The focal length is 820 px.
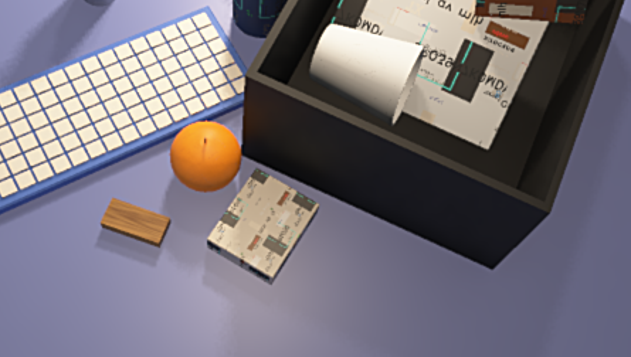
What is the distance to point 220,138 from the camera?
832mm

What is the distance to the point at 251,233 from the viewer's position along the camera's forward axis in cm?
83.5

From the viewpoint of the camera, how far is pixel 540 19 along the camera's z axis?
33.13 inches

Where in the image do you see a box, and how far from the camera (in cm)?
(263,225), 83.9 cm

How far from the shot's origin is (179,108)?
2.936 ft

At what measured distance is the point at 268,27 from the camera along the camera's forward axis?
0.939 metres

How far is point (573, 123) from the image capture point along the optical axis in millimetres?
760

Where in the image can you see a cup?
(367, 70)

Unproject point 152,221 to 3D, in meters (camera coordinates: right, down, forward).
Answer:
(-0.166, 0.044, 0.842)

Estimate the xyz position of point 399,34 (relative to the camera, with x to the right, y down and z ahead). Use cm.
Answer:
(8.9, -15.3, 87.0)

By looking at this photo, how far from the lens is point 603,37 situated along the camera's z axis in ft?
2.637

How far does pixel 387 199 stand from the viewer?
0.836 meters
